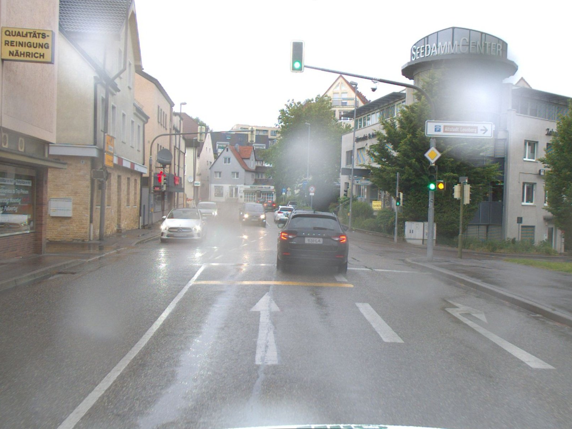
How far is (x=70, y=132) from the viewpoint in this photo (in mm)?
22796

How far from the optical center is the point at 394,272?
15337 millimetres

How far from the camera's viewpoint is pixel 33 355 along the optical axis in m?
6.17

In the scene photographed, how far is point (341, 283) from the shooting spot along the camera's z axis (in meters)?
12.8

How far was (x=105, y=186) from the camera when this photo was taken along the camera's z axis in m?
23.7

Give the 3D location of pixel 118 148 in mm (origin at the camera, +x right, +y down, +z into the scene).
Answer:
(-7916, -2989, 27780)

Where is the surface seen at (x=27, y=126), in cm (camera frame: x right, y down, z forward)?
(-671, -218, 1533)

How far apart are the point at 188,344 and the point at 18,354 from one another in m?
1.76

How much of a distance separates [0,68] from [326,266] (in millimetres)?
8654

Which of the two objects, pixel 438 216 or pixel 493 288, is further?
pixel 438 216

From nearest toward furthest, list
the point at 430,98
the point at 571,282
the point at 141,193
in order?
the point at 571,282
the point at 141,193
the point at 430,98

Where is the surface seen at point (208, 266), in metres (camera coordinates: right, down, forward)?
(-1.99, 1.28, 14.91)

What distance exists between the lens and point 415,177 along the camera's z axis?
37614mm

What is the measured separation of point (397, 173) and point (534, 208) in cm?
1401

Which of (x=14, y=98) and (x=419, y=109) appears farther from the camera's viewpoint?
(x=419, y=109)

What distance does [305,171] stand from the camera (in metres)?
70.4

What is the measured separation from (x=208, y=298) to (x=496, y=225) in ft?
129

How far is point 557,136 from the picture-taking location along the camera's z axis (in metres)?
25.8

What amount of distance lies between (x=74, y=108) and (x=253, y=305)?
53.9 feet

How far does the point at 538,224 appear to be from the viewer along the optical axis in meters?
44.6

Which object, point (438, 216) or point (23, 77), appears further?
point (438, 216)

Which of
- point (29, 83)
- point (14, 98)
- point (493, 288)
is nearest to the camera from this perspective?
point (493, 288)

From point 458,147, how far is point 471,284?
24973 millimetres
